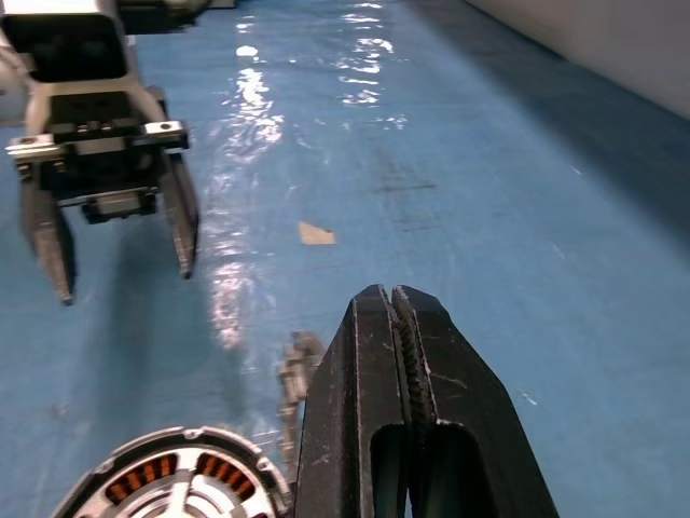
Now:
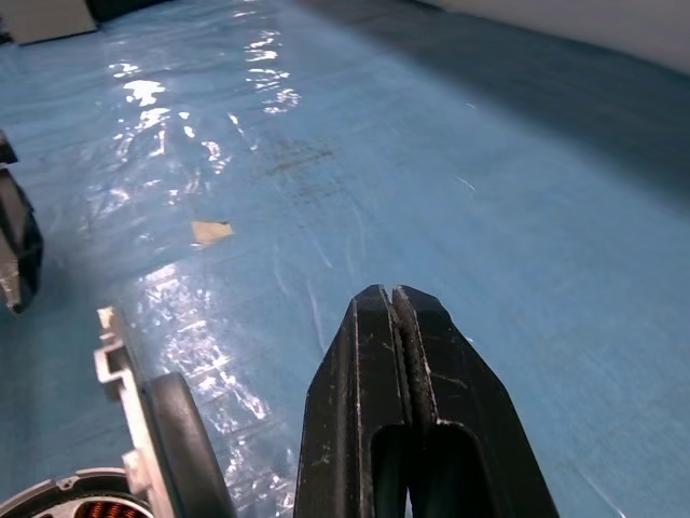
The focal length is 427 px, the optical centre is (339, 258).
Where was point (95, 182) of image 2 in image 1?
[219, 162]
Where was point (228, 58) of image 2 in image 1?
[348, 64]
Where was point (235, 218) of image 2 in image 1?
[339, 229]
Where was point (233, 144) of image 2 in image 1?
[344, 154]
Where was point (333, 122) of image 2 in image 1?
[440, 155]
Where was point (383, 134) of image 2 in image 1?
[485, 179]
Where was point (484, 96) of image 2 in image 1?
[590, 163]
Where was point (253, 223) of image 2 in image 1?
[355, 238]
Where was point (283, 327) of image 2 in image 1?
hidden
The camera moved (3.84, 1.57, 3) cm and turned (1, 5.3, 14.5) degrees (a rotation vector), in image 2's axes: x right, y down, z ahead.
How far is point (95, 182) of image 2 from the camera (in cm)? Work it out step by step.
In image 1: (219, 162)
Lens distortion: small
Corrected for the turn = (219, 162) rotated by (-1, -5.3, -14.5) degrees = (156, 206)
Shift in x = 156 - 95 = 61 px
Pixels from centre = 156 - 339 = -183 px
Depth = (focal length * move right - pixels from centre * move ahead) / shift = (427 * 3.84 - (-183) * 3) / 61 = (1639.68 - (-549)) / 61 = 2188.68 / 61 = 35.9 cm
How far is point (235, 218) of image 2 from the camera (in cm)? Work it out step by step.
In image 1: (339, 229)
Lens distortion: small
Corrected for the turn = (339, 229) rotated by (-1, -5.3, -14.5) degrees = (293, 242)
Shift in x = 293 - 235 = 58 px
Pixels from centre = 293 - 339 = -46 px
Depth = (focal length * move right - pixels from centre * move ahead) / shift = (427 * 3.84 - (-46) * 3) / 58 = (1639.68 - (-138)) / 58 = 1777.68 / 58 = 30.6 cm
